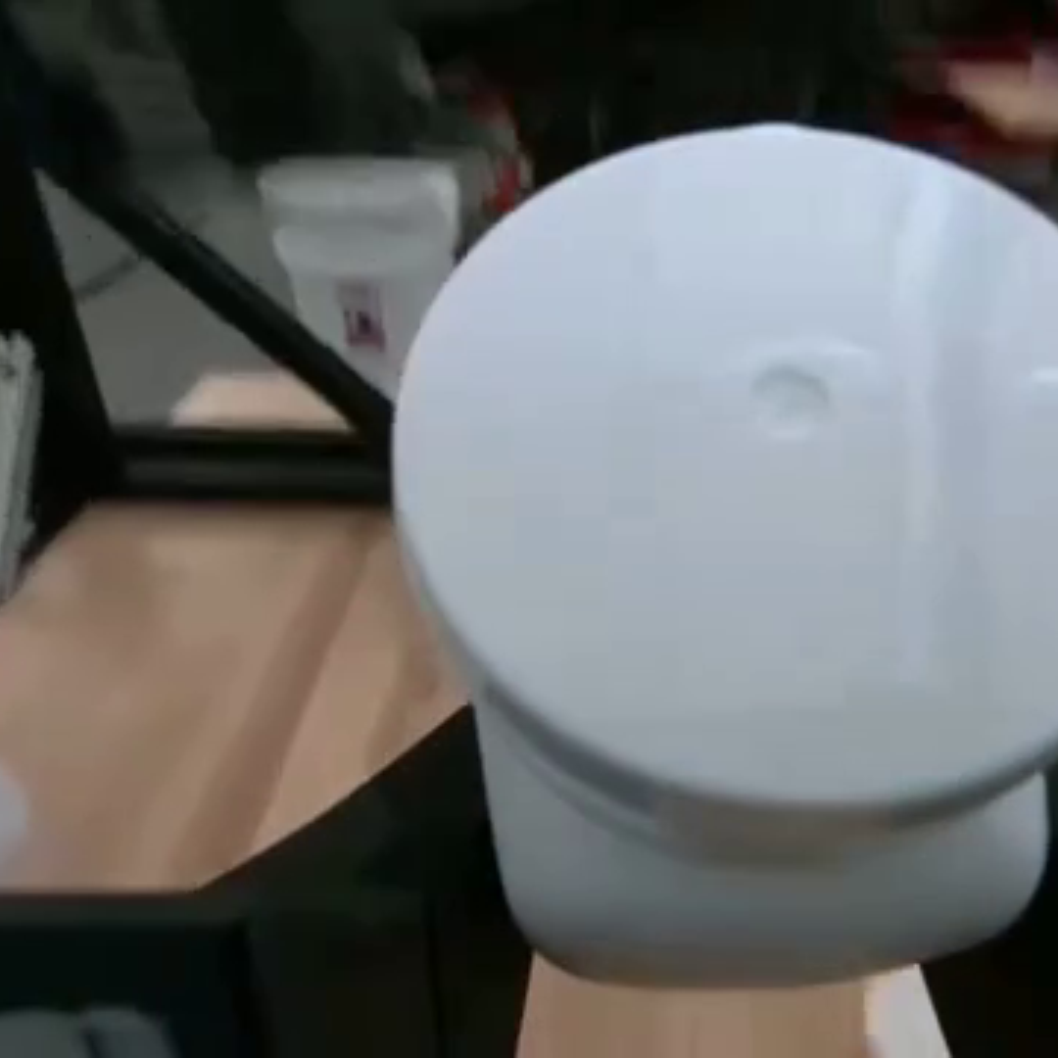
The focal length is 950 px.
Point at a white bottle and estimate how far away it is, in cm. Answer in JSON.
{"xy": [794, 474], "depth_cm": 4.7}
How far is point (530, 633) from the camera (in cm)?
4.6
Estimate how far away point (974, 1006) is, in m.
0.077
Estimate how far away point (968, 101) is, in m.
2.398
